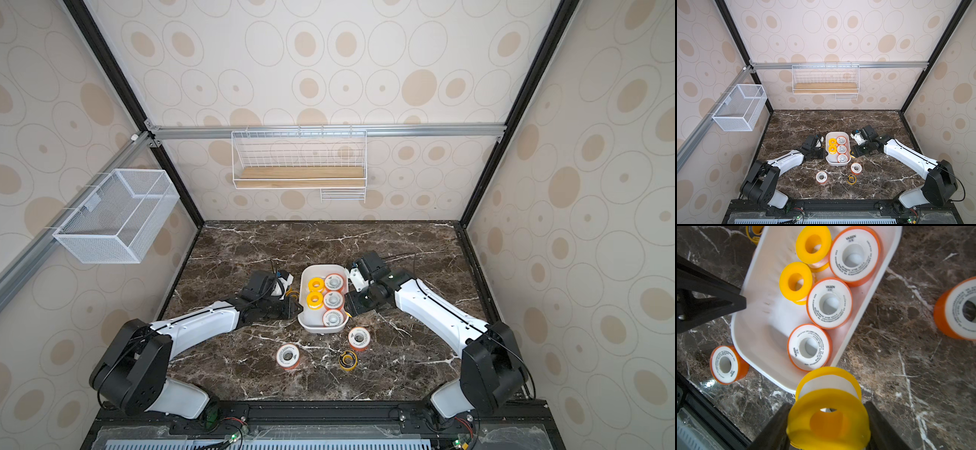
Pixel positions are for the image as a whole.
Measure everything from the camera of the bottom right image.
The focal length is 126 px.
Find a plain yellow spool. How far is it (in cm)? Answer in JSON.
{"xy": [829, 423], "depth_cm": 9.2}
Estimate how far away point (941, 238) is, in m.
0.176
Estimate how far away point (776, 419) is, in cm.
7.4
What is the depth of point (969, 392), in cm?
17.2
